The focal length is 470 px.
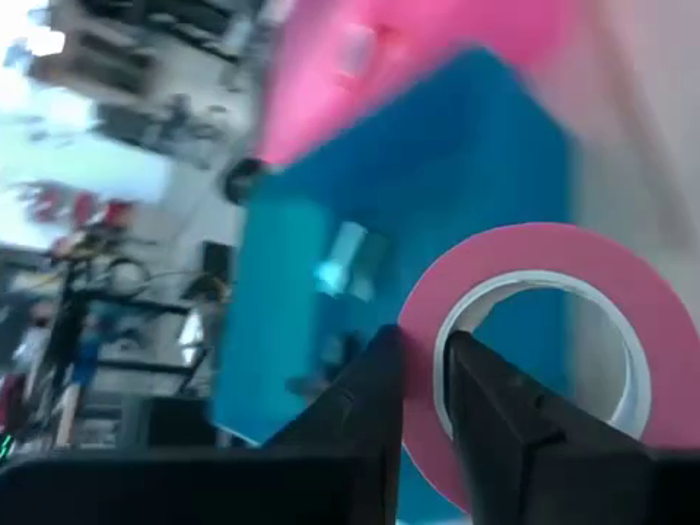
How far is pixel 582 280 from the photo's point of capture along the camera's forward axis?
0.10 metres

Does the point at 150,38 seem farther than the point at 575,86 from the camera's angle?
Yes

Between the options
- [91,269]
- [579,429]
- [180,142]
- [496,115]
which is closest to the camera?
[579,429]

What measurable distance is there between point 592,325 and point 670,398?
0.11 metres

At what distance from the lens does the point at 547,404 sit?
0.07m

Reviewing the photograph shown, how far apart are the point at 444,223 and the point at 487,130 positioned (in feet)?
0.23

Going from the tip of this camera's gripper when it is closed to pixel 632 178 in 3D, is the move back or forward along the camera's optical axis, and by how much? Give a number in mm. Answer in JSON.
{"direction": "forward", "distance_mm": 83}

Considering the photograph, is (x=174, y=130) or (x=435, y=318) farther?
(x=174, y=130)

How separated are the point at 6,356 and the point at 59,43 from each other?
8.220 ft

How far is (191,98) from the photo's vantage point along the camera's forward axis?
14.027 ft

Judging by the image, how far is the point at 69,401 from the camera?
2.53 m

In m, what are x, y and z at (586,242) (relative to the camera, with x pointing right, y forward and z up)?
(0.051, 0.098, 0.004)

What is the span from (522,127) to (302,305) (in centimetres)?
23.3

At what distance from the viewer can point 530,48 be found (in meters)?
0.26

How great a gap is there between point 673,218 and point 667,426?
114 mm

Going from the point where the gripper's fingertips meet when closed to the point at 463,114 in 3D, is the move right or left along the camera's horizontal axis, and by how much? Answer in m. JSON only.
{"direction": "right", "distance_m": 0.037}

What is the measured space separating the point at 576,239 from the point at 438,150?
17.0 cm

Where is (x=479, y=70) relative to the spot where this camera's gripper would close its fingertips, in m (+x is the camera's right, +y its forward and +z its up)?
(0.036, 0.083, 0.099)

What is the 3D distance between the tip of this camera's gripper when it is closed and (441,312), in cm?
1.0

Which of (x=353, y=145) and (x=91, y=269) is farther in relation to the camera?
(x=91, y=269)

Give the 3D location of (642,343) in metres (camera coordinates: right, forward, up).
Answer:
(0.060, 0.093, -0.017)

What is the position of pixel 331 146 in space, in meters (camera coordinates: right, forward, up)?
(-0.010, 0.283, 0.069)

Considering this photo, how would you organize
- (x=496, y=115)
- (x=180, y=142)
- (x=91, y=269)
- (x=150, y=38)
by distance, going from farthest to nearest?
(x=180, y=142), (x=150, y=38), (x=91, y=269), (x=496, y=115)

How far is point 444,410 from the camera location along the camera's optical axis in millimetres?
100

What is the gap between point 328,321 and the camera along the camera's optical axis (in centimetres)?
37.9

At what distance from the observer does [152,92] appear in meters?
4.17

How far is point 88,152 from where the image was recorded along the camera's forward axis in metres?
4.20
